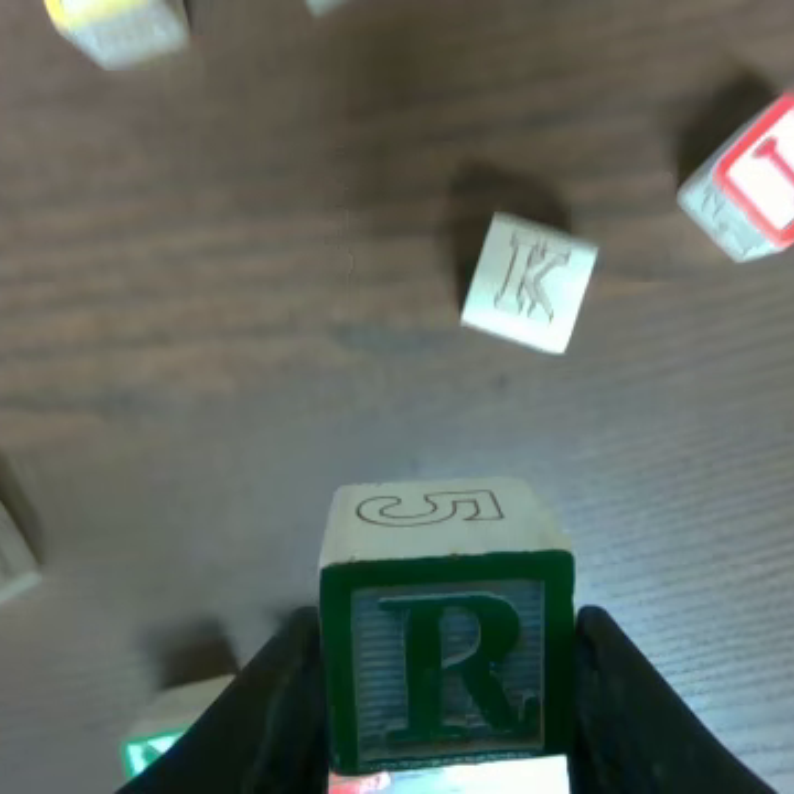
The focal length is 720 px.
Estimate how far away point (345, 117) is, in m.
0.221
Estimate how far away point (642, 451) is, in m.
0.227
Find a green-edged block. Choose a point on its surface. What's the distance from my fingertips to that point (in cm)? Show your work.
Where the fingertips would meet: pixel (428, 650), depth ≈ 9.5 cm
Green-edged block: pixel (446, 552), depth ≈ 8.2 cm
Forward = object depth − fingertip depth = 8.2 − 9.5 = -1.3 cm
Right of the fingertips ≈ 0.2 cm
Down from the fingertips ≈ -1.6 cm
Distance = √(forward² + right² + down²) = √((-1.3)² + 0.2² + (-1.6)²) = 2.1 cm
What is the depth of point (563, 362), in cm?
22.5
